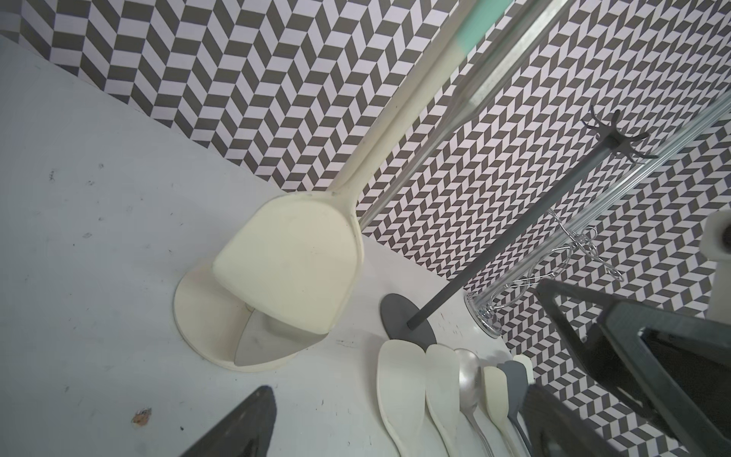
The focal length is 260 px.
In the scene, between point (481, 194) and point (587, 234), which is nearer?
point (481, 194)

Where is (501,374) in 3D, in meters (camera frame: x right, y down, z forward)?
(0.228, 0.243, 0.519)

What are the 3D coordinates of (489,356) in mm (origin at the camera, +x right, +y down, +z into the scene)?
(247, 253, 632)

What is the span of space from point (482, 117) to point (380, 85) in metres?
0.219

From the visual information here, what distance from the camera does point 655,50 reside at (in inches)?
20.47

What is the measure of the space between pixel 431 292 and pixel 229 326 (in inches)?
19.23

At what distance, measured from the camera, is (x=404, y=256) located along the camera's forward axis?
2.312ft

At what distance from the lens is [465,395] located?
0.446 metres

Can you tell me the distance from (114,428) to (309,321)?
139mm

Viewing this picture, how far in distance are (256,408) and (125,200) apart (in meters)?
0.324

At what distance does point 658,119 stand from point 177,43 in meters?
0.998

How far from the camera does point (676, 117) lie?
650 millimetres

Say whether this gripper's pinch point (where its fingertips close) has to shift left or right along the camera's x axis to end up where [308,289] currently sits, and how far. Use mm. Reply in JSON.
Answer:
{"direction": "left", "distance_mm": 62}

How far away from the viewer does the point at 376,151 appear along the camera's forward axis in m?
0.173

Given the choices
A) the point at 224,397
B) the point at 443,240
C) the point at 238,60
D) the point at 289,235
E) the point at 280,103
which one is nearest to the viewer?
the point at 289,235

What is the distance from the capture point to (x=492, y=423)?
0.469m

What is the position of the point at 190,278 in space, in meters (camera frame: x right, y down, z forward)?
(-0.207, 0.032, 0.267)

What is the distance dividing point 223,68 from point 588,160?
51.5cm

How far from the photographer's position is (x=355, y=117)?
0.448 m

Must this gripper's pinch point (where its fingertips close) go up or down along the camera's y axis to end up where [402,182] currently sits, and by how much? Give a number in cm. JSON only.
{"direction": "up", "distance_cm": 9.4}

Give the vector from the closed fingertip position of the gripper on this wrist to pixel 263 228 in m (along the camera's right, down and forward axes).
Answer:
(-0.088, -0.061, 0.086)

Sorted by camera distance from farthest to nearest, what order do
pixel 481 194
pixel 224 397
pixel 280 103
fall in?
pixel 481 194, pixel 280 103, pixel 224 397

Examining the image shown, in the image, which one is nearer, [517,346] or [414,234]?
[414,234]

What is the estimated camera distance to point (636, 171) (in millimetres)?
724

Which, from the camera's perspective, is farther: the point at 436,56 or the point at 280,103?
the point at 280,103

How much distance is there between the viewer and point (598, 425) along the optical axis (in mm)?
628

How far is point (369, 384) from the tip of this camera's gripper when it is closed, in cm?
27.0
